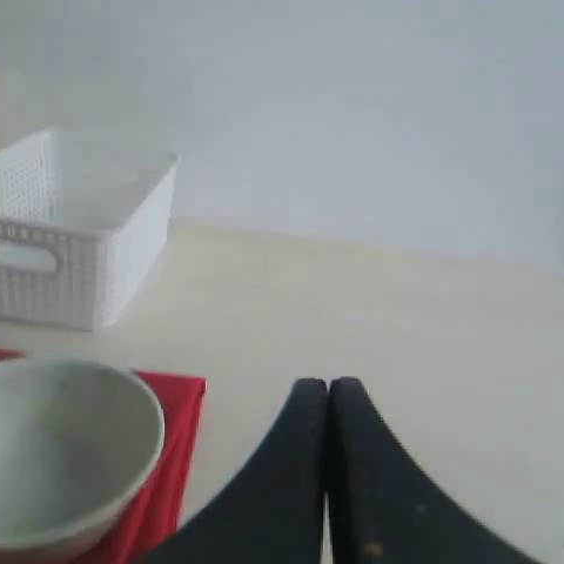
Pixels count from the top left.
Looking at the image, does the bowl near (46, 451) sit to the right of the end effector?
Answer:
no
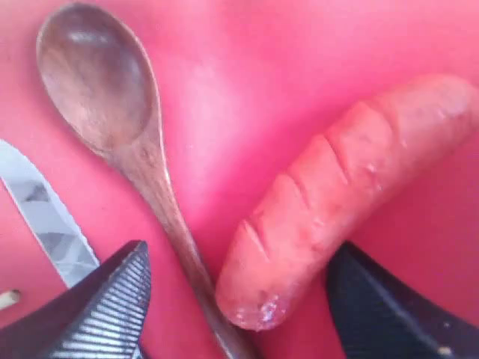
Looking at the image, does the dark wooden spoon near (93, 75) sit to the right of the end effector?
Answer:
no
